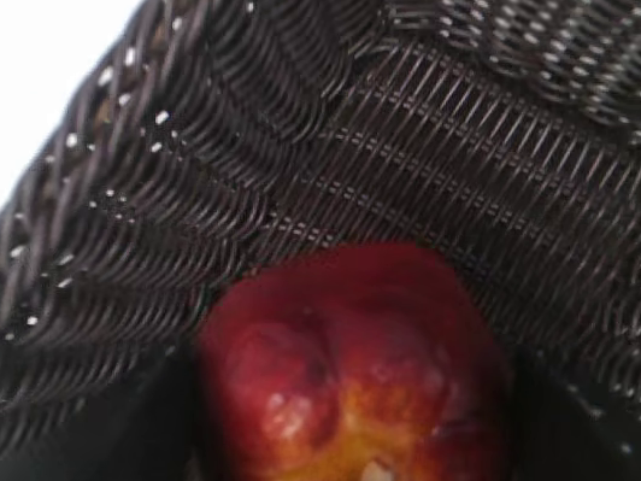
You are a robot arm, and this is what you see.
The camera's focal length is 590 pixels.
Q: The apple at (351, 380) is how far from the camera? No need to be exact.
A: 99 millimeters.
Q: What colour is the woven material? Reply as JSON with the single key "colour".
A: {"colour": "dark brown"}
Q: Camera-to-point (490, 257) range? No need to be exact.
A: 223 millimeters.
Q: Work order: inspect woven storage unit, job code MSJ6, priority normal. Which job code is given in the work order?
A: MSJ6
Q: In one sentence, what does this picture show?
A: A shiny, lobed red and yellow object that looks like a fruit or vegetable sits in a dark woven basket.
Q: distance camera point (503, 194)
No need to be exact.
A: 224 millimeters.
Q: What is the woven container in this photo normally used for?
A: Holding or carrying things
